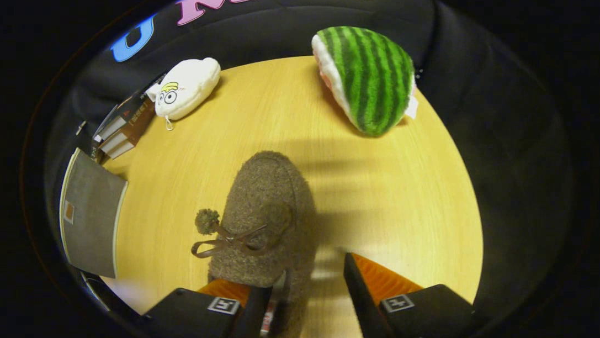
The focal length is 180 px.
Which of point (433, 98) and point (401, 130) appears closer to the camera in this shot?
point (401, 130)

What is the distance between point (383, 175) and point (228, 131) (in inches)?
9.91

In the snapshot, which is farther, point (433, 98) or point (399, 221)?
point (433, 98)

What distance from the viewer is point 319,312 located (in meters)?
0.13

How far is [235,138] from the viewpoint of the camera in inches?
10.72

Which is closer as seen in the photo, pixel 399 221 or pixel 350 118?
pixel 399 221

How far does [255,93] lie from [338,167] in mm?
260

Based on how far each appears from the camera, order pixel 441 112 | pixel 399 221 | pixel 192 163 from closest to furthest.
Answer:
pixel 399 221
pixel 192 163
pixel 441 112

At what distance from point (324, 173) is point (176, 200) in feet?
0.74

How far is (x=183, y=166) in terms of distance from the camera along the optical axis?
263 mm

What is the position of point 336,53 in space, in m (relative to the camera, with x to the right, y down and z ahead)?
(0.042, -0.168, 0.178)

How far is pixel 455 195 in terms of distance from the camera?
6.51 inches

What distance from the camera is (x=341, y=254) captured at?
0.16 metres

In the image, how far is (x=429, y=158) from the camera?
20.1 cm

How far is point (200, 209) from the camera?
0.21 meters

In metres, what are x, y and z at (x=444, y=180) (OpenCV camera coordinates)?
(0.185, 0.012, 0.179)

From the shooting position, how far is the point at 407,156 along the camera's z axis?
0.21 m

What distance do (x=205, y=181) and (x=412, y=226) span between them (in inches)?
10.86

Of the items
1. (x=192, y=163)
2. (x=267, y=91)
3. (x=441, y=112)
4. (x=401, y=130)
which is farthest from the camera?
(x=441, y=112)

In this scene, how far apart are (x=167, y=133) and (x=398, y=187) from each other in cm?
46.0

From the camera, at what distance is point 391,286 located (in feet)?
0.23

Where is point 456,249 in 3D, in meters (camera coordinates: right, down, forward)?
(0.181, 0.102, 0.129)

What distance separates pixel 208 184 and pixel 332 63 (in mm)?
249
